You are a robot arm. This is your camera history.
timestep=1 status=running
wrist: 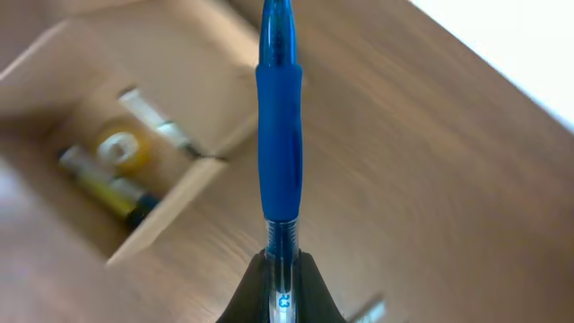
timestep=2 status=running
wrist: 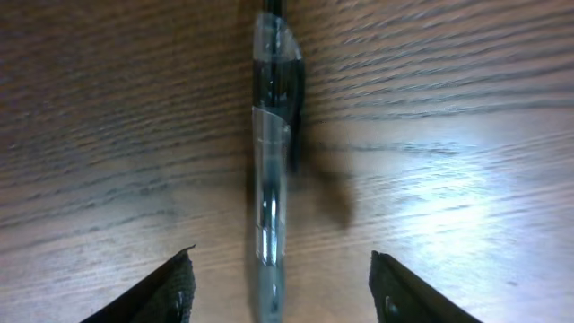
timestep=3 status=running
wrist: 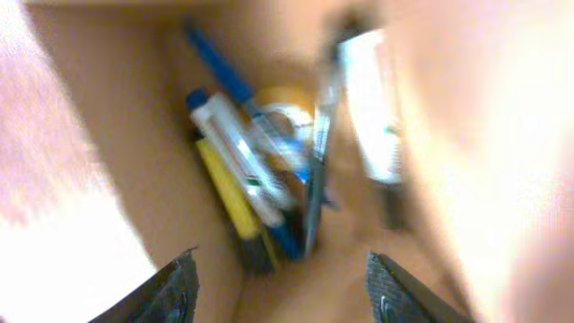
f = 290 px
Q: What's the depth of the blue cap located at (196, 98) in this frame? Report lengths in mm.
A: 162
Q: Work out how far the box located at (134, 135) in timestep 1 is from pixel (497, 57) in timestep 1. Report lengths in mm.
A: 492
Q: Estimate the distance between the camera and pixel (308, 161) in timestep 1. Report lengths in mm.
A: 379
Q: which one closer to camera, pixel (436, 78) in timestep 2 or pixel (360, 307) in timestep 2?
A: pixel (436, 78) in timestep 2
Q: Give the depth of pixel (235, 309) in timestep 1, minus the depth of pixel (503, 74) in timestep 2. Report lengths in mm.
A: -26
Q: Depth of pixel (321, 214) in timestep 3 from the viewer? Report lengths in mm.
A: 216
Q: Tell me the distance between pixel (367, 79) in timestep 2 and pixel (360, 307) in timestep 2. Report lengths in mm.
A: 98
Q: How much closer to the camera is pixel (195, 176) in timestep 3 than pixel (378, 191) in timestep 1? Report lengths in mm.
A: 200
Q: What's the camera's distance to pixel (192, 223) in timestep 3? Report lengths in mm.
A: 165
